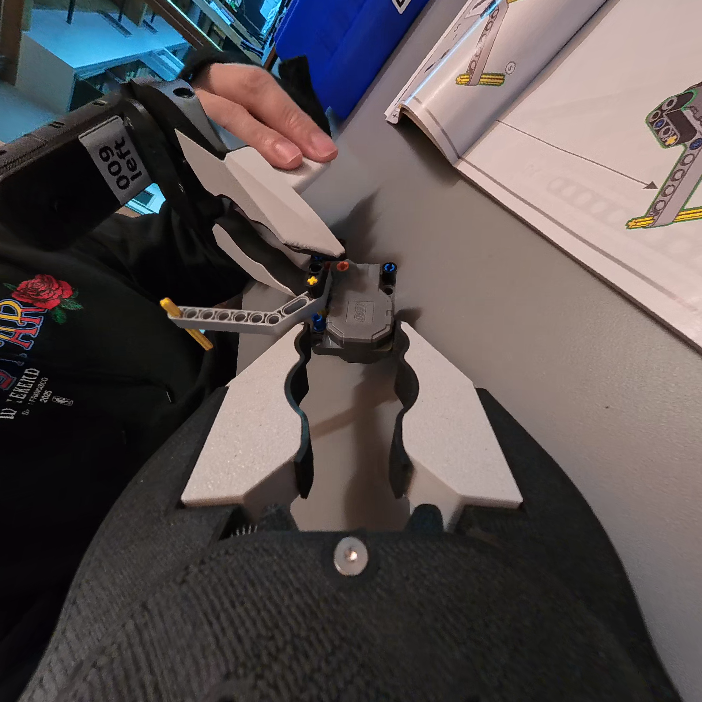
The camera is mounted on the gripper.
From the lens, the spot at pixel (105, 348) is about 31.2 cm away.
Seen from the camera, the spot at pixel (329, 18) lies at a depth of 30.9 cm.
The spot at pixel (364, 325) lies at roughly 13.2 cm from the camera.
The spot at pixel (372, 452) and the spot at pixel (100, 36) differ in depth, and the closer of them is the spot at pixel (372, 452).
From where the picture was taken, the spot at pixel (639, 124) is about 11.2 cm away.
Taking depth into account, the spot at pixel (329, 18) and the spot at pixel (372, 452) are 43.2 cm apart.
